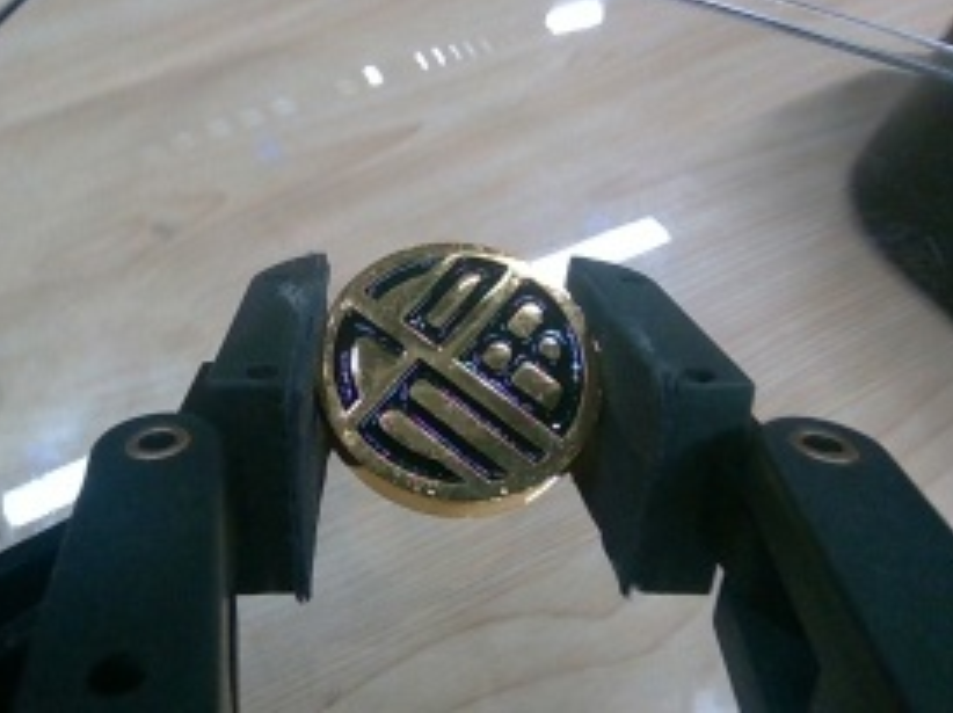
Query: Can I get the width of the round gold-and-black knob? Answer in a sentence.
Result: My estimate is 3.2cm.
